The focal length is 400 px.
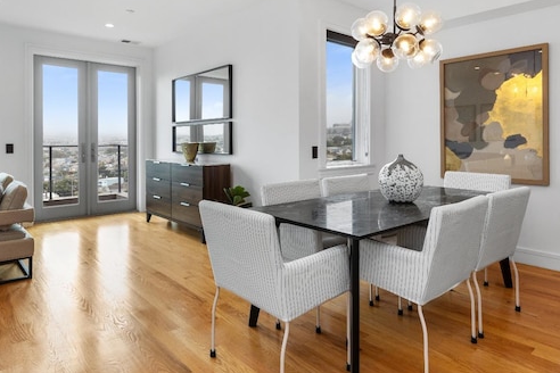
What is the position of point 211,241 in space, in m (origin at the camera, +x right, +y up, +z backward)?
(-0.34, -0.27, -1.98)

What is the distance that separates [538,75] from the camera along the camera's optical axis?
3506 mm

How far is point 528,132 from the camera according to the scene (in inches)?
142

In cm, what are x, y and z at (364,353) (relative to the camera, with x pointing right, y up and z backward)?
(45, -88, -217)

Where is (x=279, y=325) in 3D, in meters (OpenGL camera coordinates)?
(0.00, -0.84, -2.47)

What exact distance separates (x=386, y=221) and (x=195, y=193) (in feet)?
9.52

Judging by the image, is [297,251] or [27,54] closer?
[297,251]

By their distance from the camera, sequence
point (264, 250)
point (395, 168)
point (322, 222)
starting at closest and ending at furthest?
point (264, 250)
point (322, 222)
point (395, 168)

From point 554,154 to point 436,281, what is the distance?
2.43 meters

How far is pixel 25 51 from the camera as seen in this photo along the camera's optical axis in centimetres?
509

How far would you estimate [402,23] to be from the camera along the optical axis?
8.47 feet

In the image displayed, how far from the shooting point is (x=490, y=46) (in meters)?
3.82

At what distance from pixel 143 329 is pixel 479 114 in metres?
3.49

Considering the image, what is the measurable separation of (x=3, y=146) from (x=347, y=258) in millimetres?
4949

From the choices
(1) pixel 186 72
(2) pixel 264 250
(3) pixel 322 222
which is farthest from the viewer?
(1) pixel 186 72

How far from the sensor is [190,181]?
459 centimetres

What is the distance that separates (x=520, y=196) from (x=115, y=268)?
10.4ft

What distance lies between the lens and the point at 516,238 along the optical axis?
2661mm

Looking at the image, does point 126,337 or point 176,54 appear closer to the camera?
point 126,337

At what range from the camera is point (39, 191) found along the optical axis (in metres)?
5.51

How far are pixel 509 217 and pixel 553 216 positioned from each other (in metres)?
1.53

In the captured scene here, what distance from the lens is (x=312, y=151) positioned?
13.1 feet

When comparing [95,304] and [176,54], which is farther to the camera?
[176,54]
